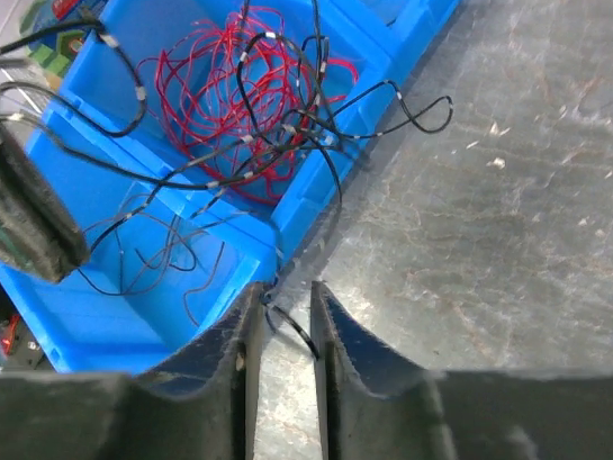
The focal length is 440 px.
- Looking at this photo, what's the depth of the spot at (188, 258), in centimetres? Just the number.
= 40.2
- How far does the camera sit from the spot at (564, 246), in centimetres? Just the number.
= 27.6
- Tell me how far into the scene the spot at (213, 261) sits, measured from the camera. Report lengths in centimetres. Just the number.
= 38.8
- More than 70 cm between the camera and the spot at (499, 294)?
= No
